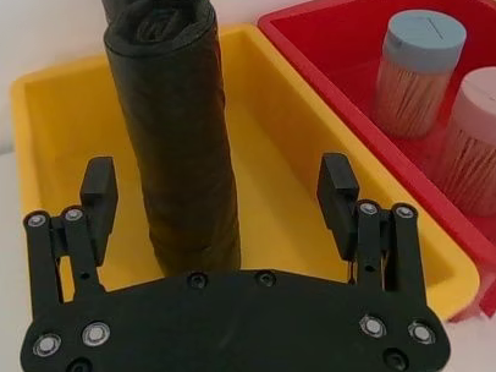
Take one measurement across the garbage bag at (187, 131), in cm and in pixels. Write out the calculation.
True span: about 4.5 cm
Endpoints: (131, 139), (225, 127)
Apparent span = sqrt((225 - 131)^2 + (139 - 127)^2) = 95 px
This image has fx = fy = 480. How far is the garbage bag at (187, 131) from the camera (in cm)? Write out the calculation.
Distance from the camera = focal length * true span / apparent span = 480 * 4.5 / 95 = 22.7 cm
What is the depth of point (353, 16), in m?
0.430
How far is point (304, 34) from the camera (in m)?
0.420
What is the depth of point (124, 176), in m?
0.366
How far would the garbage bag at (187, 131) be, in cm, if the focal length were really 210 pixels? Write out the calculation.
Distance from the camera = focal length * true span / apparent span = 210 * 4.5 / 95 = 9.9 cm
